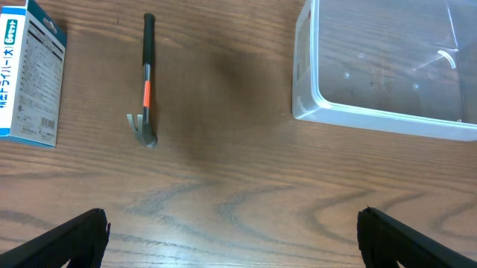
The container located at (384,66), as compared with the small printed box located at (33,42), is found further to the right in the image.
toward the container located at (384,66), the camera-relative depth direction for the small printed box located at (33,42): farther
